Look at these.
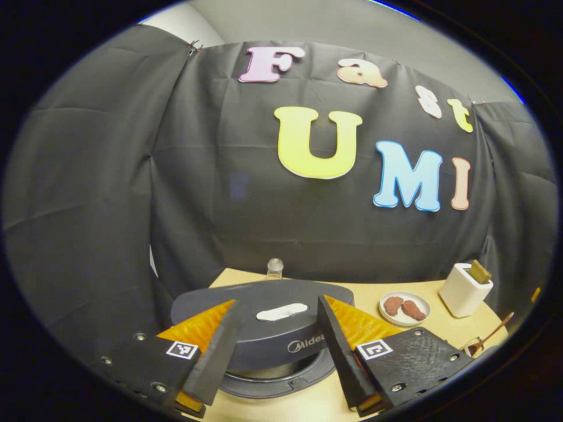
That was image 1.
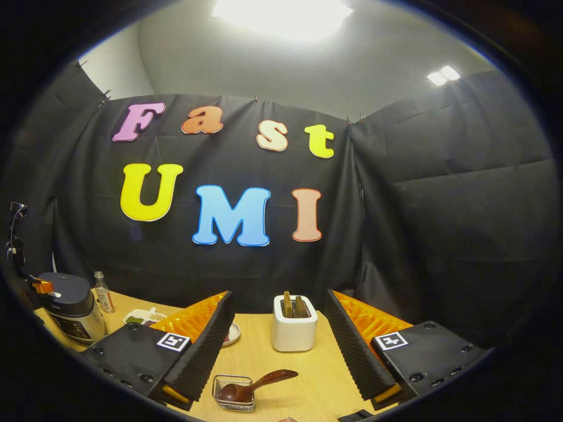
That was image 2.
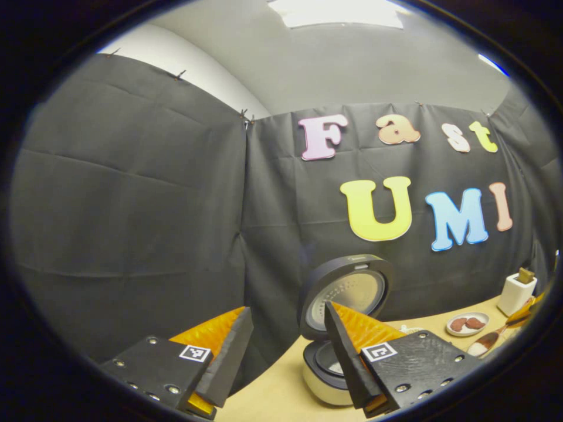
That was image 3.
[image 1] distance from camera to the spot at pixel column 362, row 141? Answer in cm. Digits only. 67.7
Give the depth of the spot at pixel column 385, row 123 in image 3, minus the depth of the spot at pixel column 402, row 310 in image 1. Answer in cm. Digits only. 45.3
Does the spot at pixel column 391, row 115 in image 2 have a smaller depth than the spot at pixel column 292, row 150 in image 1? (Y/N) N
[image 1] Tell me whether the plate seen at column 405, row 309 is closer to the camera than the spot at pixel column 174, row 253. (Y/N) Y
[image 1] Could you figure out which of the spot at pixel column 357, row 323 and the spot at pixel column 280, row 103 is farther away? spot at pixel column 280, row 103
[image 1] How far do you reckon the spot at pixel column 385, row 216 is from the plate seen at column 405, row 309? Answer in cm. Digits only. 44.1
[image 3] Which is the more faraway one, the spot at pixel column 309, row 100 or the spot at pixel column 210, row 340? spot at pixel column 309, row 100
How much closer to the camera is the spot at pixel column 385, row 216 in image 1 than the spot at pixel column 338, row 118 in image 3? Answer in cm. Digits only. 31.2
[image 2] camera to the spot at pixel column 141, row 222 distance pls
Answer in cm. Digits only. 73.5
